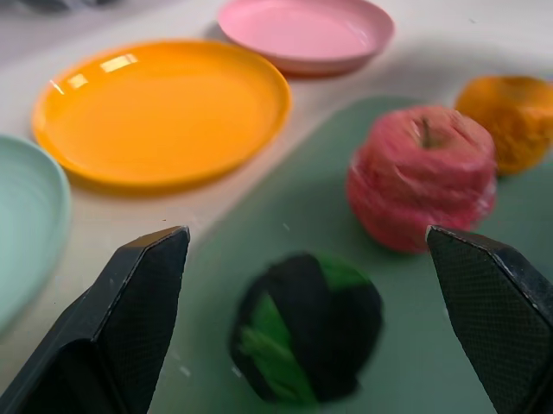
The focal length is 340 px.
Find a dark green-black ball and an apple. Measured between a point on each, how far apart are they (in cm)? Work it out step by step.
Dark green-black ball: at (306, 329), depth ≈ 11.3 cm
Apple: at (423, 168), depth ≈ 15.3 cm
Offset in the image plane ≈ 8.2 cm
Depth offset = 15.3 − 11.3 = 4.0 cm
Straight-line distance = √(offset in the image plane² + depth offset²) = √(8.2² + 4.0²) = 9.1 cm
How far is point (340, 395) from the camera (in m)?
0.119
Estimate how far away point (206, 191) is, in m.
0.232
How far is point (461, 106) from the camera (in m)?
0.224
